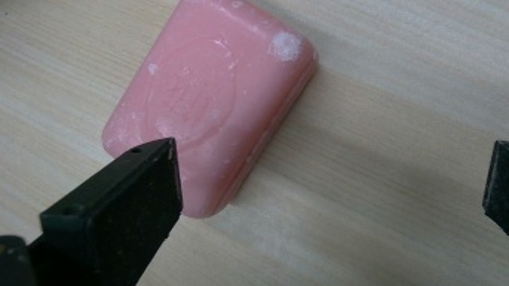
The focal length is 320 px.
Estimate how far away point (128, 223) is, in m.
0.065
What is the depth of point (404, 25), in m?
0.130
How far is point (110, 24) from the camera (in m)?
0.156
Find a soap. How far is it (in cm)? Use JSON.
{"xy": [224, 74], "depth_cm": 11.0}
